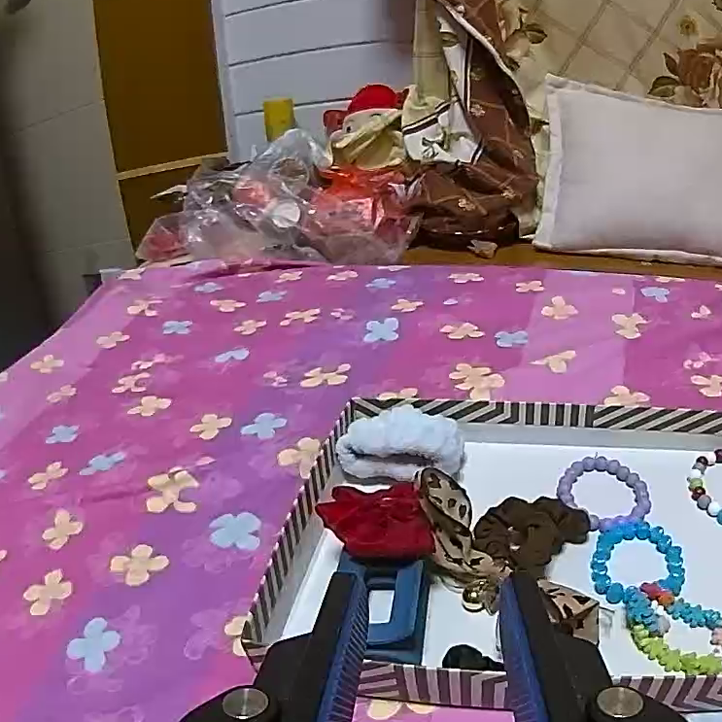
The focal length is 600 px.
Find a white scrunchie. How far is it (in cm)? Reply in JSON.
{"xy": [402, 442], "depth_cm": 39.5}
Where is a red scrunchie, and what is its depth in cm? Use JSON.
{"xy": [373, 517], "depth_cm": 33.3}
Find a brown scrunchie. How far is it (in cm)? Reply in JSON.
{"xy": [533, 527], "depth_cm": 33.3}
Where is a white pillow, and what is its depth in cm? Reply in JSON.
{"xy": [650, 177], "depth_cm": 90.6}
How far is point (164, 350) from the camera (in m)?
0.629
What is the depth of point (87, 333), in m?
0.663
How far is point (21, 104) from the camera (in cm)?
117.9
